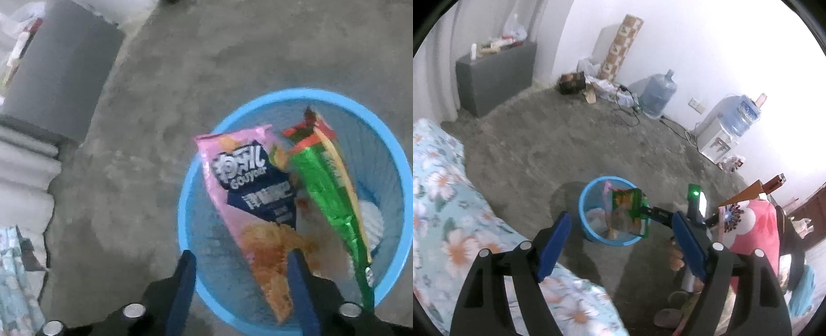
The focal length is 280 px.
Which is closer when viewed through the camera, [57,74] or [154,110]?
[154,110]

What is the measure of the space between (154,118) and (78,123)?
498 millimetres

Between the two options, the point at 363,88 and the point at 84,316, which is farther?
the point at 84,316

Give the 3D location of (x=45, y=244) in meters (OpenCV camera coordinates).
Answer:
(-0.808, 0.347, 1.132)

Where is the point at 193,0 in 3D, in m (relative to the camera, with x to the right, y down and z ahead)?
(-0.070, -0.620, 0.872)

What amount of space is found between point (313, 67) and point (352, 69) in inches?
3.16

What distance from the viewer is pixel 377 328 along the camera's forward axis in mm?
57

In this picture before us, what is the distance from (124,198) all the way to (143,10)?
2.955 ft

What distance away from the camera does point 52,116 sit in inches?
37.91

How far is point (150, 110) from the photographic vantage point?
0.79m

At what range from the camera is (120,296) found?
2.152 ft

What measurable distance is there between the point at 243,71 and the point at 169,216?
1.220 feet

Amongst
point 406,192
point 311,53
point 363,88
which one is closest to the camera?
point 406,192

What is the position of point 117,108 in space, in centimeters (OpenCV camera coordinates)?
(-32.9, -21.9, 94.5)

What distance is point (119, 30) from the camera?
1.12 metres

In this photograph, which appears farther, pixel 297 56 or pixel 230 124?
pixel 297 56

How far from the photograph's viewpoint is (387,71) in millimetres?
372

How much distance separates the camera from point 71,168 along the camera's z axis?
1.11m

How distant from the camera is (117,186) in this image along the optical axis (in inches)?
31.19

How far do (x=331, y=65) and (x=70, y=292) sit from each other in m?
1.09

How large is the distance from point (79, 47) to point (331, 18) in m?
0.98

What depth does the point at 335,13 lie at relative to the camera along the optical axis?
473mm

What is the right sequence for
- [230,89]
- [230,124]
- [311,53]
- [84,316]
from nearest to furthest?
[230,124]
[311,53]
[230,89]
[84,316]
